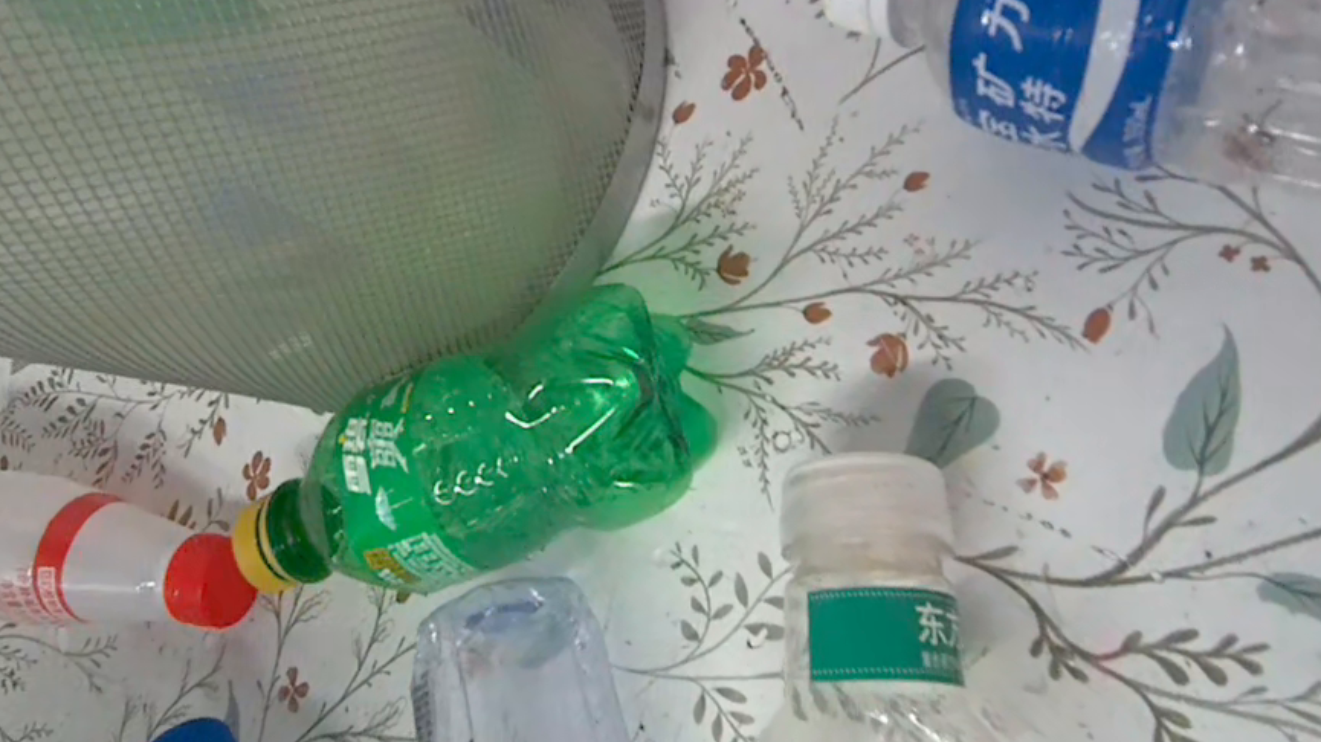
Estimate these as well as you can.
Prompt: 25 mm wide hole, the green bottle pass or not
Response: no

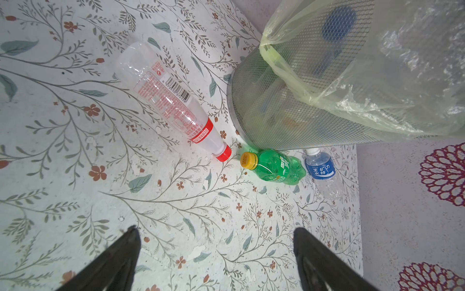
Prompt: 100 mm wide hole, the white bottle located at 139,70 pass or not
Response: yes

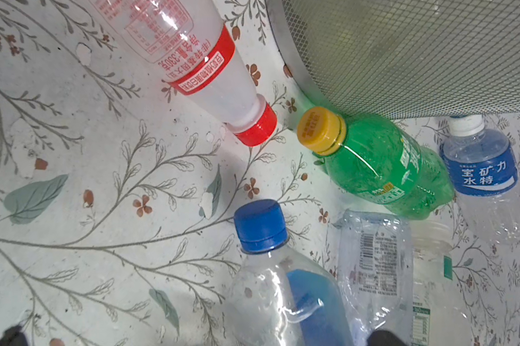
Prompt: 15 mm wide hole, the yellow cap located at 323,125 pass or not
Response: no

